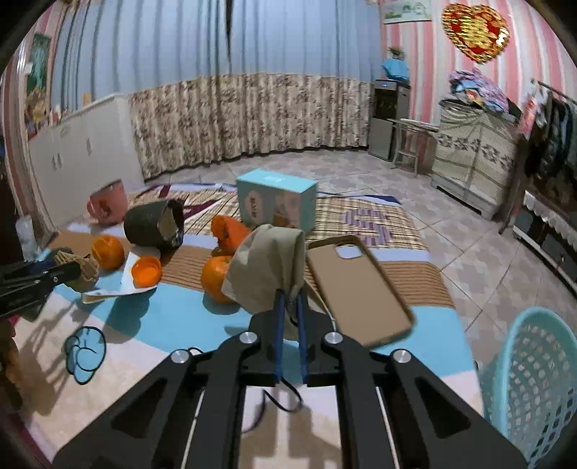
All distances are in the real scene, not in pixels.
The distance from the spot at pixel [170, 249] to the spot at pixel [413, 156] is 253.3 cm.
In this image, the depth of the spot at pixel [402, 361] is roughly 5.8 cm.
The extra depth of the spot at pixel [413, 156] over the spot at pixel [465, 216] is 73.2 cm.
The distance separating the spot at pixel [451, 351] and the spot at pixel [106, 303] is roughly 37.1 cm.
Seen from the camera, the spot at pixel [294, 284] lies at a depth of 11.7 cm.
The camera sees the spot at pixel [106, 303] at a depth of 18.6 cm.
